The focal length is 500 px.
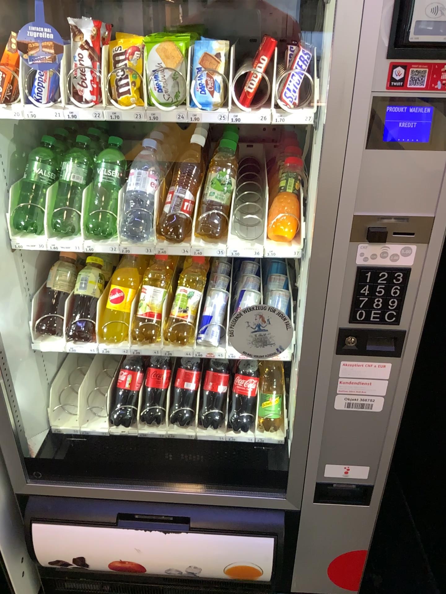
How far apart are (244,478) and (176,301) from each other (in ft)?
1.71

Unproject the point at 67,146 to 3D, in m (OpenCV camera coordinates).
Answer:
(-0.37, -0.34, 1.18)

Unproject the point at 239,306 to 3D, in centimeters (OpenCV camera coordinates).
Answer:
(4, 3, 106)

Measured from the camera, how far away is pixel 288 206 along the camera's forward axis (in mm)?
1099

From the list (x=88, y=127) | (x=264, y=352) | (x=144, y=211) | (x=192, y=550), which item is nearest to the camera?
(x=264, y=352)

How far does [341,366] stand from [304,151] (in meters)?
0.55

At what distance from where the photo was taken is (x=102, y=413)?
1.38 meters

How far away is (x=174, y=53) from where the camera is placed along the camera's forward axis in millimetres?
912

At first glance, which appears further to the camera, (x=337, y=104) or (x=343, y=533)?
(x=343, y=533)

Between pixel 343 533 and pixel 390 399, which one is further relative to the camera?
pixel 343 533

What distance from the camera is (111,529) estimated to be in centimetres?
118

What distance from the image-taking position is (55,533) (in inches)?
46.9

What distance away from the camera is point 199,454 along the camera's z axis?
1832 millimetres

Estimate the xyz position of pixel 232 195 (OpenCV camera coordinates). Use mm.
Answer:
(23, -211, 1093)

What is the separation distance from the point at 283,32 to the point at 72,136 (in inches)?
23.3

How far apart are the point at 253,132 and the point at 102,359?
2.62 ft

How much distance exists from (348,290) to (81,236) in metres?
0.58

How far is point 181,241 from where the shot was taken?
108 cm

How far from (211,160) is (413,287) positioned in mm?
526

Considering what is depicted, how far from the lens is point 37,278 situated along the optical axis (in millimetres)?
1219

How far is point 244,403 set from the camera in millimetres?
1369

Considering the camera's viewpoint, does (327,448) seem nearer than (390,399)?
No

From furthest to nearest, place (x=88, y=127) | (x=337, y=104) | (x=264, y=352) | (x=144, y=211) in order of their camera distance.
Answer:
1. (x=88, y=127)
2. (x=144, y=211)
3. (x=264, y=352)
4. (x=337, y=104)
